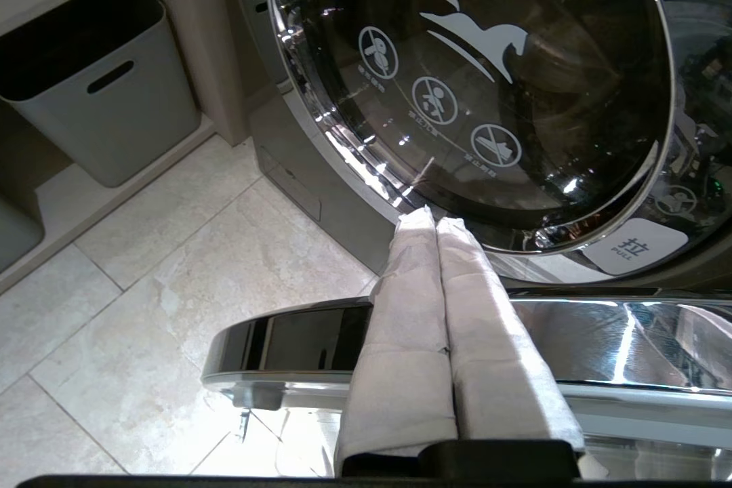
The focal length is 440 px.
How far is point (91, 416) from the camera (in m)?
0.781
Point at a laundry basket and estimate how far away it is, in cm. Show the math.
Position in the image: (106, 106)
Endpoints: (36, 125), (169, 28)
Span in the image = sqrt((169 - 36)^2 + (125 - 28)^2) = 165 px
Real span: about 24.2 cm
Distance = focal length * real span / span in the image = 440 * 24.2 / 165 = 64.5 cm
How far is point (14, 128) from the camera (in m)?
0.874
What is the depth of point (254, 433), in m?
0.828
